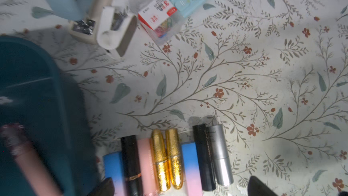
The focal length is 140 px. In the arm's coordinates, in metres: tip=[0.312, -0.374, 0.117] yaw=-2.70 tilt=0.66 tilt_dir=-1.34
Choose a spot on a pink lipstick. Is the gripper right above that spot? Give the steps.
Pink lipstick: at (30, 166)
Where the gripper would land: (169, 159)
Error right in the picture ≈ -0.162 m
Error up in the picture ≈ -0.002 m
Picture right, in the arm's axes = (cos(yaw), sin(yaw)) = (cos(-2.70), sin(-2.70)) = (-0.904, -0.427)
Picture up, in the arm's axes = (-sin(yaw), cos(yaw)) = (0.427, -0.904)
Move = error right × picture right + error up × picture up = -0.162 × (-0.904, -0.427) + (-0.002) × (0.427, -0.904) = (0.146, 0.071) m
New position = tip + move = (0.312, -0.374) + (0.146, 0.071) = (0.458, -0.303) m
Distance to move = √(0.146² + 0.071²) = 0.162 m
Lined up (within 0.02 m)? 0.162 ≥ 0.02, so no
